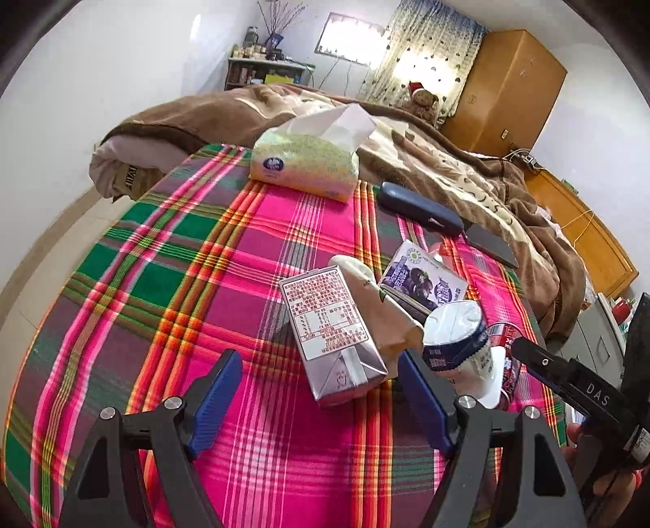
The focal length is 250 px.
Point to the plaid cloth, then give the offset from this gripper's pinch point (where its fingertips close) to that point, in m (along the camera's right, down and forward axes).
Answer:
[171,284], offset (-0.115, -0.036, 0.037)

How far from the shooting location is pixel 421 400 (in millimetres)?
85

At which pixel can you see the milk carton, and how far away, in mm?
(329, 333), 122 mm

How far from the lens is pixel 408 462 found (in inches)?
5.20

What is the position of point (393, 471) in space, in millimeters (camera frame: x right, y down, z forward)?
(47, 121, 127)

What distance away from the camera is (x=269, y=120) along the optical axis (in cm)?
47.4

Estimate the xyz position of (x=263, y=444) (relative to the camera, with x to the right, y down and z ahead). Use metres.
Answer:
(-0.033, 0.091, 0.121)

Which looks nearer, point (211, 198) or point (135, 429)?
point (135, 429)

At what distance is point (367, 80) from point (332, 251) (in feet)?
8.084

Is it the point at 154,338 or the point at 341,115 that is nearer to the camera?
the point at 154,338

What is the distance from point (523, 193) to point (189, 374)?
5.298ft

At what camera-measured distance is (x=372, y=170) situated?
1.631 feet

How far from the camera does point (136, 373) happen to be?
118mm

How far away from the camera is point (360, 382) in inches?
4.39

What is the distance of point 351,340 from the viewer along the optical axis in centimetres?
12.0

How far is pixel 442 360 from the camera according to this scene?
13.4 centimetres

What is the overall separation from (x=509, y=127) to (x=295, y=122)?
2.089 m

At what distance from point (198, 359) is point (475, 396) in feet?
0.602

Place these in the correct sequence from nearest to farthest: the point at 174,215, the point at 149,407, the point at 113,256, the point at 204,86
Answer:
the point at 149,407 < the point at 113,256 < the point at 174,215 < the point at 204,86
